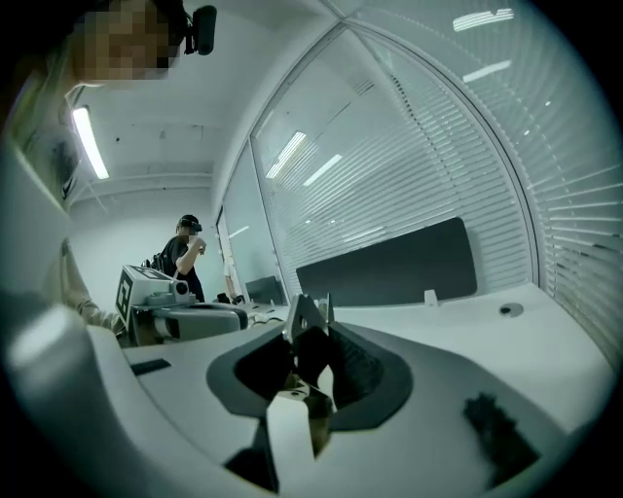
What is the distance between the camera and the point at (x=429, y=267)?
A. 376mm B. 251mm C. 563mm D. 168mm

A.

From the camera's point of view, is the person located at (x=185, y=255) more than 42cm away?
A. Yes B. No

A.

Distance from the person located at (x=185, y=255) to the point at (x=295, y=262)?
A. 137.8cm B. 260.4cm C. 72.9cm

C.

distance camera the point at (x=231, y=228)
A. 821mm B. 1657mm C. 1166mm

B.

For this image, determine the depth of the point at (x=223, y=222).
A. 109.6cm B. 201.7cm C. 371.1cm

B.

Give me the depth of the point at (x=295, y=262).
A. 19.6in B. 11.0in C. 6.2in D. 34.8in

D.

